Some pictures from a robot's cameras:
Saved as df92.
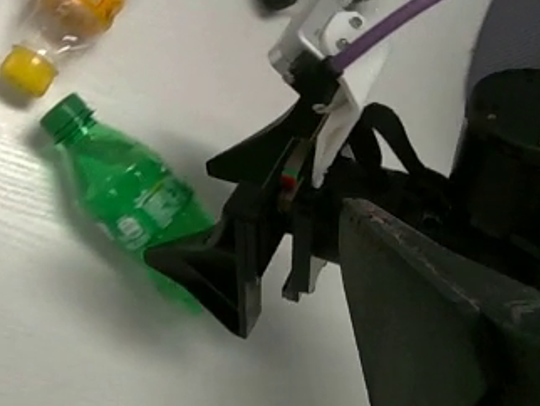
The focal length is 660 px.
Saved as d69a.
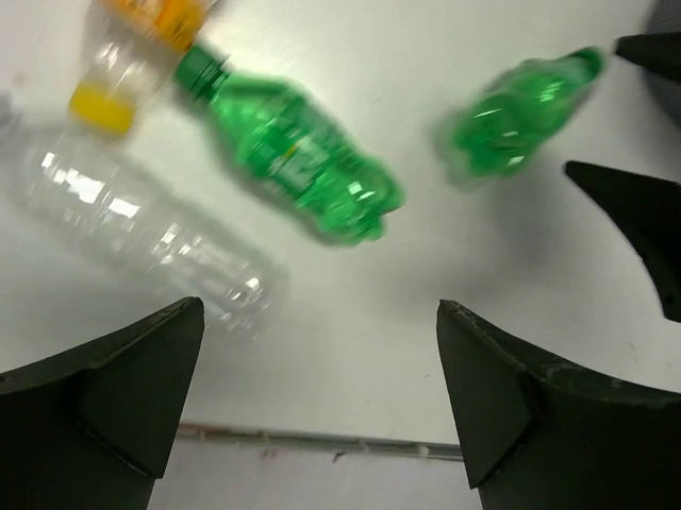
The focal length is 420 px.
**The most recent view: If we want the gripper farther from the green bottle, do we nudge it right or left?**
left

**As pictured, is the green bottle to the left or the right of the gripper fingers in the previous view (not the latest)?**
left

